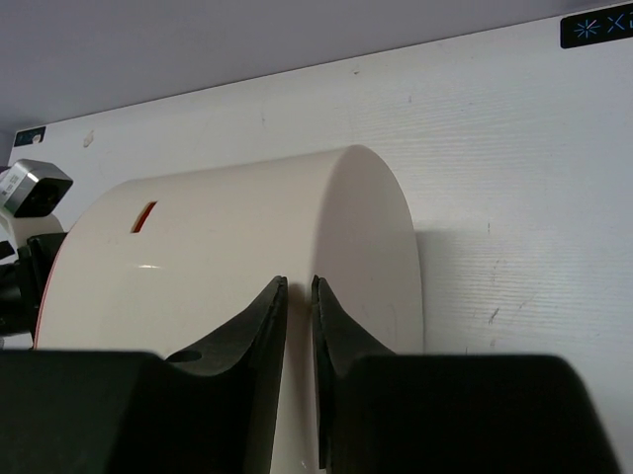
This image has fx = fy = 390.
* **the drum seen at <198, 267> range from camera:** 17.7 centimetres.
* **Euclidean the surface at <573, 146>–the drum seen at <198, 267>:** 33.4 centimetres.
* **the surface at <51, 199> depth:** 31.5 centimetres.
